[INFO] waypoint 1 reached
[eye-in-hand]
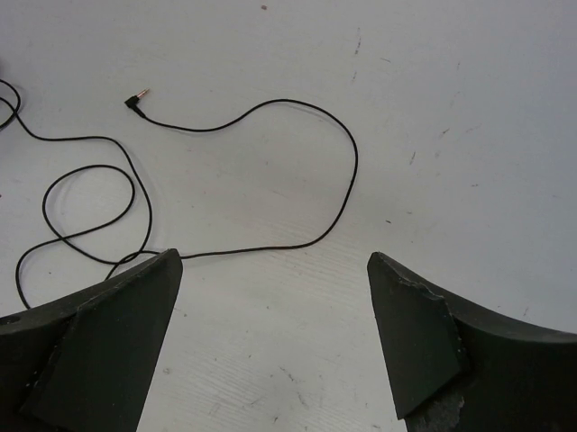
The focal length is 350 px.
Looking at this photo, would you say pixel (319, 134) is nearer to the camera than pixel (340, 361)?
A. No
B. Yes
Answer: A. No
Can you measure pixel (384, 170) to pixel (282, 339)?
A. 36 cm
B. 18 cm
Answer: B. 18 cm
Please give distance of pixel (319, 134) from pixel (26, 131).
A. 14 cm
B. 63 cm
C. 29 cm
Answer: C. 29 cm
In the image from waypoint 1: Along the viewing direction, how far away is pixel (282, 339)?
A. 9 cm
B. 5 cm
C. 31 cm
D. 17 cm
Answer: C. 31 cm
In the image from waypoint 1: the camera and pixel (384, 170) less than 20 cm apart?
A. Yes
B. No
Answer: B. No
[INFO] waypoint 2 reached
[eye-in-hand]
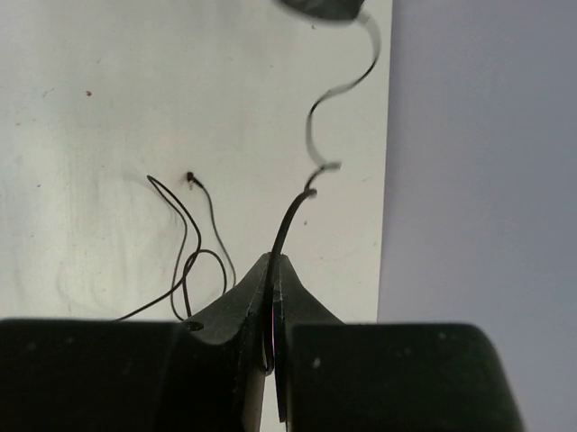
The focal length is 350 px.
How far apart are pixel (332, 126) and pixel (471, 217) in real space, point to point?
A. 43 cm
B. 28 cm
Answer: B. 28 cm
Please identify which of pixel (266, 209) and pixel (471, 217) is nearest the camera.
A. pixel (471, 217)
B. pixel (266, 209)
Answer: B. pixel (266, 209)
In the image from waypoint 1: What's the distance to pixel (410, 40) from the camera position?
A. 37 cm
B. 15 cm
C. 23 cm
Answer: A. 37 cm
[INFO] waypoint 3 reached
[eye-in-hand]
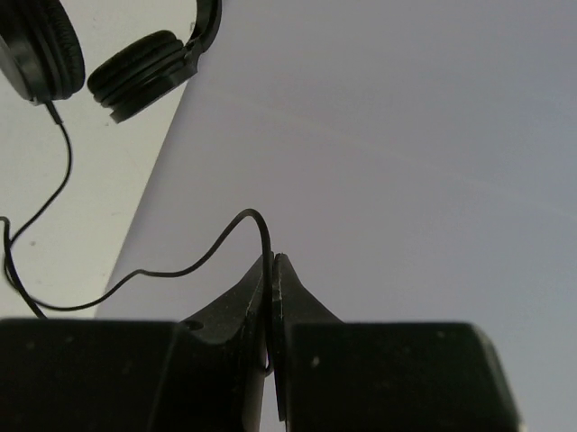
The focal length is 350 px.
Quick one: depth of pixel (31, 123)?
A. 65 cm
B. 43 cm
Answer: B. 43 cm
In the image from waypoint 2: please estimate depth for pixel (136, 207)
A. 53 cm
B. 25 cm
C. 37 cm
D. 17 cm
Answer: C. 37 cm
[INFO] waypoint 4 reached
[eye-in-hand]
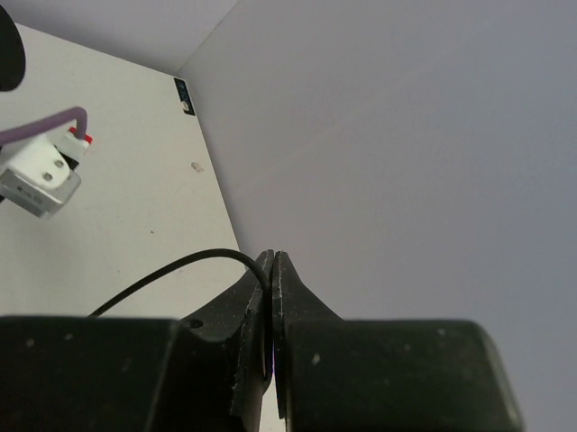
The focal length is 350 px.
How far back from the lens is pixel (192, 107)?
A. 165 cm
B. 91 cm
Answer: B. 91 cm
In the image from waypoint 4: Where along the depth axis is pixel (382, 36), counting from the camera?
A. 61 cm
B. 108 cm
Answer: A. 61 cm
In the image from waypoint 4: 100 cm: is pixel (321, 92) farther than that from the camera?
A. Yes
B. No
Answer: B. No
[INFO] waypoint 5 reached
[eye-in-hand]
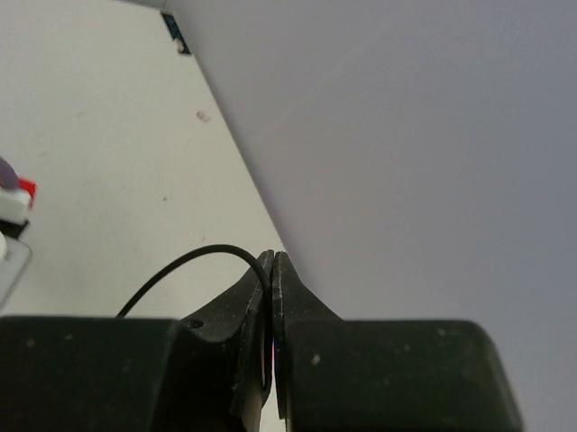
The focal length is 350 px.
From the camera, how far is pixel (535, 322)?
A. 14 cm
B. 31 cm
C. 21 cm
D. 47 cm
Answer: D. 47 cm
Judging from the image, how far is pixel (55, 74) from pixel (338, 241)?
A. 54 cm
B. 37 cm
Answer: A. 54 cm
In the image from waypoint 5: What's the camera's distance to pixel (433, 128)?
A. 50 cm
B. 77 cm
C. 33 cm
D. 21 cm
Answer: A. 50 cm
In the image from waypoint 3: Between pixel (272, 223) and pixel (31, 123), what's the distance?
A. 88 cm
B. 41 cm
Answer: B. 41 cm
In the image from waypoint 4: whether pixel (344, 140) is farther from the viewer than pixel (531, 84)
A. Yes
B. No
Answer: A. Yes
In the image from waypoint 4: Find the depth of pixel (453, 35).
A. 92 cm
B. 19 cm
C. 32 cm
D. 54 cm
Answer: D. 54 cm
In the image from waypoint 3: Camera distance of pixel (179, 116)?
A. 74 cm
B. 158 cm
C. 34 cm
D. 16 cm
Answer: A. 74 cm
